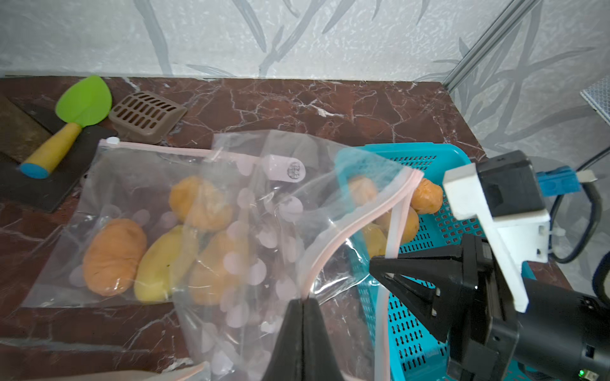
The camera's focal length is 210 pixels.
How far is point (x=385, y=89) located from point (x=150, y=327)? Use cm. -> About 68 cm
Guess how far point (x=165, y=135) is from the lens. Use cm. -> About 38 cm
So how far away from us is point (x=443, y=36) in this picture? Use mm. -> About 563 mm
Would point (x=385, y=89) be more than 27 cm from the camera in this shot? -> Yep
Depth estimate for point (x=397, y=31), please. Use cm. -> About 52 cm
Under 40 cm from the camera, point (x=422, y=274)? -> Yep
